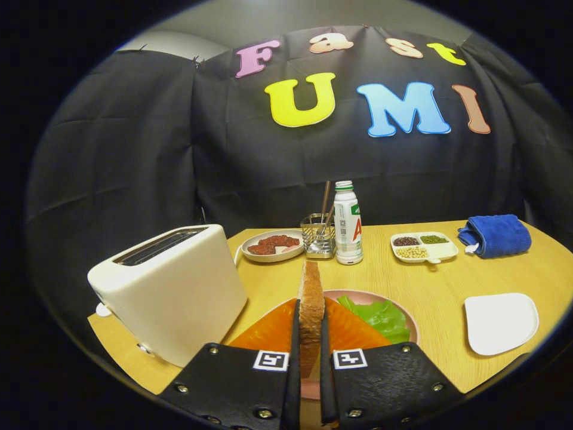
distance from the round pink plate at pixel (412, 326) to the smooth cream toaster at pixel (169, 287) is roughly twenty-eight centimetres
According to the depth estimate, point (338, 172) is sixty-nine centimetres from the camera.
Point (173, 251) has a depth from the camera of nineteen centimetres.
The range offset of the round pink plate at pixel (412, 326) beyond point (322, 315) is six centimetres.
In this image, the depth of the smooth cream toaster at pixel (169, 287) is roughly sixteen centimetres.
